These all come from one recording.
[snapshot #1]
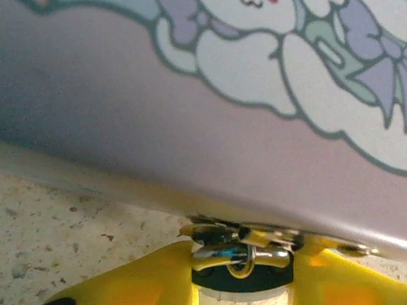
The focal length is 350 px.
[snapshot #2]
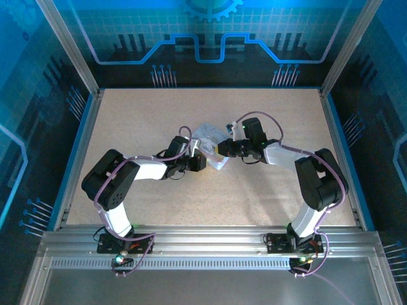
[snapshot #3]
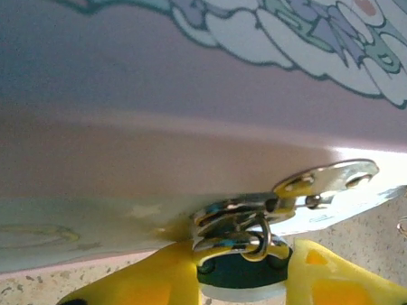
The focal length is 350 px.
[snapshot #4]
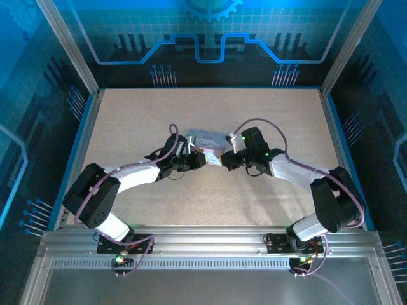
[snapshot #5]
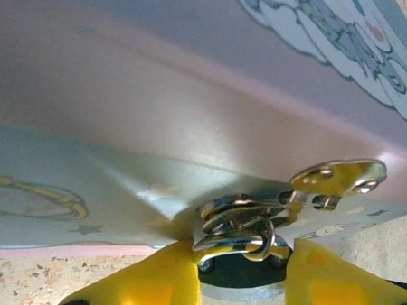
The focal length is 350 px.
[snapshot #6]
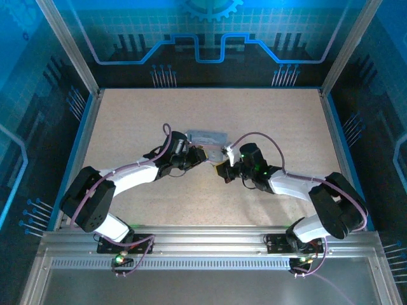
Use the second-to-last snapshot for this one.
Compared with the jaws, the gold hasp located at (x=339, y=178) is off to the right.
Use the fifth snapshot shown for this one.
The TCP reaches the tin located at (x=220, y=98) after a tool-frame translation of 0 cm to the left, 6 cm up and 3 cm back.
